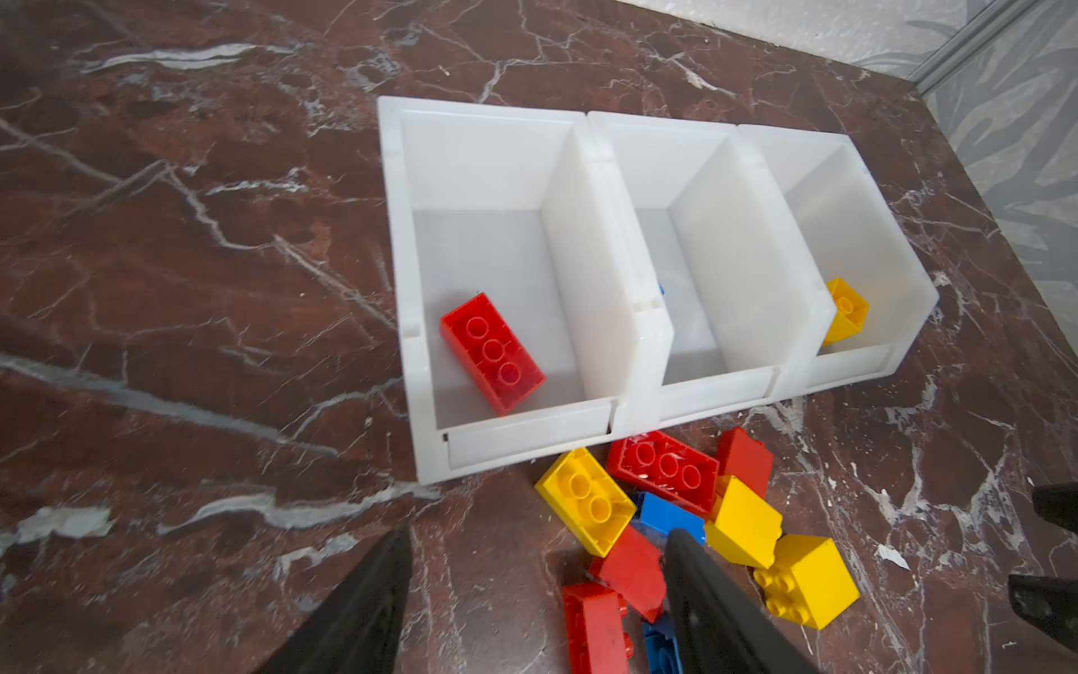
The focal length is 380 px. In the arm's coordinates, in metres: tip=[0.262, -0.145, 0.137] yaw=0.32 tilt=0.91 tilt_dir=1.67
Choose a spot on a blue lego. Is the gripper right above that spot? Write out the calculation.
Blue lego: at (660, 515)
Where the gripper would land: (468, 533)
Error right in the picture ≈ 0.101 m
Error up in the picture ≈ 0.008 m
Picture right, in the arm's axes = (cos(yaw), sin(yaw)) = (cos(0.32), sin(0.32)) = (0.949, 0.315)
Picture up, in the arm's axes = (-sin(yaw), cos(yaw)) = (-0.315, 0.949)
Move = error right * picture right + error up * picture up = 0.101 * (0.949, 0.315) + 0.008 * (-0.315, 0.949) = (0.093, 0.039) m
Target = tip + move = (0.262, -0.145) + (0.093, 0.039) = (0.355, -0.106) m
Length of the move = sqrt(0.093^2 + 0.039^2) = 0.101 m
Lined up (within 0.02 m)? 0.101 >= 0.02, so no
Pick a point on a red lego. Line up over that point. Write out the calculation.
Red lego: at (488, 349)
Where the gripper would land: (468, 533)
Error right in the picture ≈ 0.002 m
Error up in the picture ≈ 0.093 m
Picture right, in the arm's axes = (cos(yaw), sin(yaw)) = (cos(0.32), sin(0.32)) = (0.949, 0.315)
Picture up, in the arm's axes = (-sin(yaw), cos(yaw)) = (-0.315, 0.949)
Move = error right * picture right + error up * picture up = 0.002 * (0.949, 0.315) + 0.093 * (-0.315, 0.949) = (-0.027, 0.089) m
Target = tip + move = (0.262, -0.145) + (-0.027, 0.089) = (0.235, -0.056) m
Length of the move = sqrt((-0.027)^2 + 0.089^2) = 0.093 m
Lined up to begin with (within 0.02 m)? 0.093 >= 0.02, so no
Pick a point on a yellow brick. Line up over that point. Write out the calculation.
Yellow brick: at (581, 492)
Where the gripper would land: (468, 533)
Error right in the picture ≈ 0.059 m
Error up in the picture ≈ 0.019 m
Picture right, in the arm's axes = (cos(yaw), sin(yaw)) = (cos(0.32), sin(0.32)) = (0.949, 0.315)
Picture up, in the arm's axes = (-sin(yaw), cos(yaw)) = (-0.315, 0.949)
Move = error right * picture right + error up * picture up = 0.059 * (0.949, 0.315) + 0.019 * (-0.315, 0.949) = (0.050, 0.037) m
Target = tip + move = (0.262, -0.145) + (0.050, 0.037) = (0.312, -0.108) m
Length of the move = sqrt(0.050^2 + 0.037^2) = 0.062 m
Lined up to begin with (within 0.02 m)? 0.062 >= 0.02, so no
